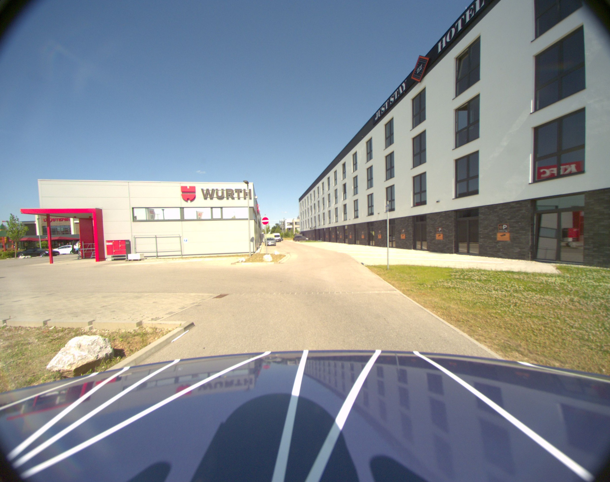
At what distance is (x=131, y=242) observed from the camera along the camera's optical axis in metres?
18.3

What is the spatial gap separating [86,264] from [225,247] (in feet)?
33.2

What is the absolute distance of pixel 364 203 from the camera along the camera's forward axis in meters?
26.5

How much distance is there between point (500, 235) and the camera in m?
11.2

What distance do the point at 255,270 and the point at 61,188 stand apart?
18862 millimetres

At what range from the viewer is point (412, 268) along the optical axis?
10124 mm

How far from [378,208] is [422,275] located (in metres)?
15.9

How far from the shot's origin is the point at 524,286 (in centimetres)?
608

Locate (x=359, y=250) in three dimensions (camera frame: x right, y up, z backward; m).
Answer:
(5.32, -0.67, -21.39)

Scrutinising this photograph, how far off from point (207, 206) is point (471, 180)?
19.9 m

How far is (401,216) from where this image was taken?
19403mm

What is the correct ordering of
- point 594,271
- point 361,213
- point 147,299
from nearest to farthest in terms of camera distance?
point 147,299
point 594,271
point 361,213

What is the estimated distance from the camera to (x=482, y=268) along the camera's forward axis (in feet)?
30.7

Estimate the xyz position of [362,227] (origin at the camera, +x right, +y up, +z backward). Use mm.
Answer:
(7174, 1966, -27439)

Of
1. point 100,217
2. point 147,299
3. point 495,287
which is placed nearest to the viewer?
point 495,287

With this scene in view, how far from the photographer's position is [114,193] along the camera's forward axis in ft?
58.7

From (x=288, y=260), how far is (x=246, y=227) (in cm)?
721

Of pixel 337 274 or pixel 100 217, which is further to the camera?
pixel 100 217

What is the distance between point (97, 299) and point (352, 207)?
27.4 meters

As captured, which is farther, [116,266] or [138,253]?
[138,253]

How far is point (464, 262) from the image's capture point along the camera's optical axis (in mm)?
11078

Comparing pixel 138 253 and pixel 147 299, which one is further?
pixel 138 253

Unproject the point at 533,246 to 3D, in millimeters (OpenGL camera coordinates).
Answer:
(10581, -140, -9980)
